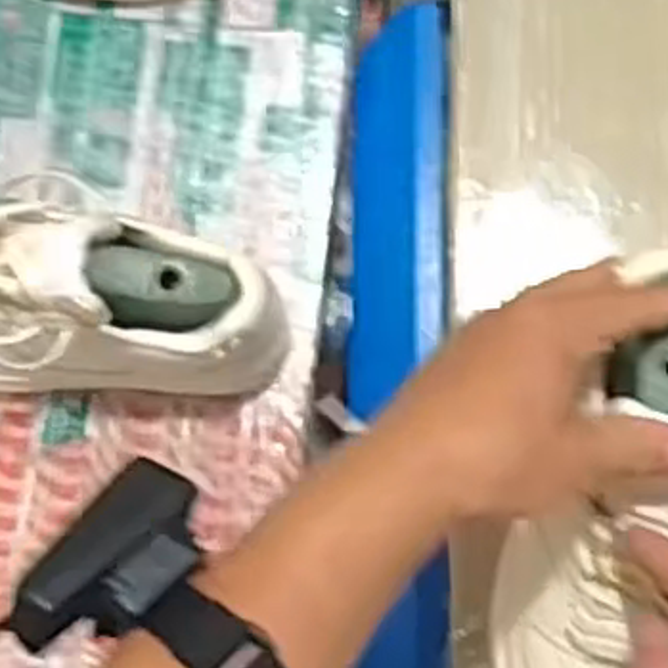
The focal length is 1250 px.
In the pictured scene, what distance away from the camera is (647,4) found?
27.17 inches

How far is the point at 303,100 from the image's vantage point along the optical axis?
0.761m

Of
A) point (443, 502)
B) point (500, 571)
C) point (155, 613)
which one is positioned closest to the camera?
point (155, 613)

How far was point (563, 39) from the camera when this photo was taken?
68.8 centimetres

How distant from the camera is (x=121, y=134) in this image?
2.509 feet

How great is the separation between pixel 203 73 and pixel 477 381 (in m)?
0.385

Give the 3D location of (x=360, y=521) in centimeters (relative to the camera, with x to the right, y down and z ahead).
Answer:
(0.9, 6.3, 41.4)

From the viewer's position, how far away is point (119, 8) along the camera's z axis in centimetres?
77.1

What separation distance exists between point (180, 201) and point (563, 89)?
0.238 m

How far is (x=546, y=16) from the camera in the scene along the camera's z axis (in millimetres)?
691

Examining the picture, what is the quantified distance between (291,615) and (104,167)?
1.422 feet

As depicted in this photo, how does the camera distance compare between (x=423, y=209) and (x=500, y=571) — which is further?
(x=423, y=209)

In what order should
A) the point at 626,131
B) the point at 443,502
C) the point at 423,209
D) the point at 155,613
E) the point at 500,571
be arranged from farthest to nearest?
the point at 423,209, the point at 626,131, the point at 500,571, the point at 443,502, the point at 155,613

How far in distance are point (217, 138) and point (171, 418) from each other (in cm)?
17.2

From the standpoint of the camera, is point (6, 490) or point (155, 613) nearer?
point (155, 613)

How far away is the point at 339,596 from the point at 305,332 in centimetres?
35.8

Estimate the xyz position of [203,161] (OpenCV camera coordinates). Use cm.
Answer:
(-7.8, -10.4, 76.1)

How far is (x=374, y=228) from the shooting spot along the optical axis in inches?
29.70

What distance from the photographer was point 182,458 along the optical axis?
0.725 m

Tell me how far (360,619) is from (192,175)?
408mm

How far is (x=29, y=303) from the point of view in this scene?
0.635m

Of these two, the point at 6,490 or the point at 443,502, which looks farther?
the point at 6,490

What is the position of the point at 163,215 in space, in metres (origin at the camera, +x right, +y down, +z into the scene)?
(-0.103, -0.072, 0.760)
